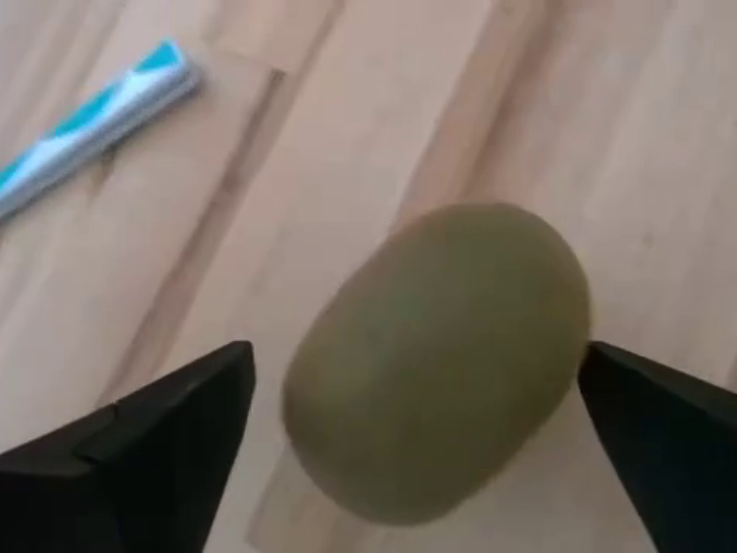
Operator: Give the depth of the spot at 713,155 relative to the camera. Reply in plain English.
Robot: Relative to the camera, the spot at 713,155 sits at a depth of 5.0 in.
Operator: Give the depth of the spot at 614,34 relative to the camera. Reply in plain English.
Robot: Relative to the camera, the spot at 614,34 sits at a depth of 5.3 in.
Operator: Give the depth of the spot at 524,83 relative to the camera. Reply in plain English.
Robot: Relative to the camera, the spot at 524,83 sits at a depth of 5.4 in.
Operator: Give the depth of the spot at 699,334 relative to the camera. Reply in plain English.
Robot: Relative to the camera, the spot at 699,334 sits at a depth of 4.7 in.
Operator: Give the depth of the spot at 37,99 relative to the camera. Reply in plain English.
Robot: Relative to the camera, the spot at 37,99 sits at a depth of 6.3 in.
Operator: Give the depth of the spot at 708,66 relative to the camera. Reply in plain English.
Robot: Relative to the camera, the spot at 708,66 sits at a depth of 5.1 in.
